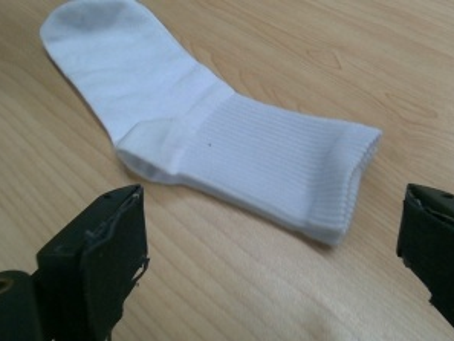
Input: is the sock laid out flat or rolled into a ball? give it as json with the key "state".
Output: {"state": "laid out flat"}
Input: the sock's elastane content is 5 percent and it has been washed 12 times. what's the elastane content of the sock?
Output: the sock's elastane content is 5 percent.
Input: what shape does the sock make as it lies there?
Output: it makes a bent shape, with an angle at the heel.
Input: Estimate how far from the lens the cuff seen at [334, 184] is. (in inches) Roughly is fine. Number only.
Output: 7
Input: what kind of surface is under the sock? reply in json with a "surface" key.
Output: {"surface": "light wood-grain tabletop"}
